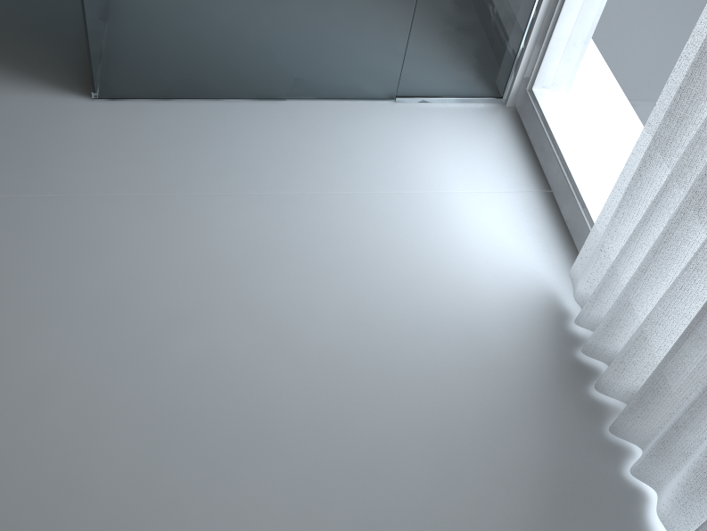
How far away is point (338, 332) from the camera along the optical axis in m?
1.73

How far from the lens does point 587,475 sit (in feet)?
5.29

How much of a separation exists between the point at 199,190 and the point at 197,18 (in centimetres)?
44

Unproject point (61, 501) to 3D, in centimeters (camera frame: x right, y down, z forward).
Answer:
(-52, 42, 143)

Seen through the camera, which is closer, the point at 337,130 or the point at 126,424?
the point at 126,424

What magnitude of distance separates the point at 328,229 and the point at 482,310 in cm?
41

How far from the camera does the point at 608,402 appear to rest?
5.64ft

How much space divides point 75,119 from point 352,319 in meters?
0.93

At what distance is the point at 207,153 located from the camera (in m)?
2.02

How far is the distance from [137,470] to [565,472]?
817 mm

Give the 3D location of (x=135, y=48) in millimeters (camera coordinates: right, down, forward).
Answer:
(-566, -558, 1969)

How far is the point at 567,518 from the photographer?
1550 millimetres

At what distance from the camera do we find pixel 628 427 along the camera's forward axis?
1618 millimetres

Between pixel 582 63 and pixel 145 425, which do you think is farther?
pixel 582 63

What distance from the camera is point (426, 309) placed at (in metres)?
1.80

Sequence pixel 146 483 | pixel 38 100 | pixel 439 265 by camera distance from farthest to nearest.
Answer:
1. pixel 38 100
2. pixel 439 265
3. pixel 146 483

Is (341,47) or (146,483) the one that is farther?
(341,47)

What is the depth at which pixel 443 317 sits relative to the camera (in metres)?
1.80

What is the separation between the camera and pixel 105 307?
1.69 m

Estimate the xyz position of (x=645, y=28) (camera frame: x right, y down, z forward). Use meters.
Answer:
(0.64, -0.52, 1.71)

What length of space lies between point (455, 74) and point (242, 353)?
1.03 metres

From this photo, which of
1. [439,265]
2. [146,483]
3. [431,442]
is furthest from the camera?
[439,265]

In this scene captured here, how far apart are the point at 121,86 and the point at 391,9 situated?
752mm
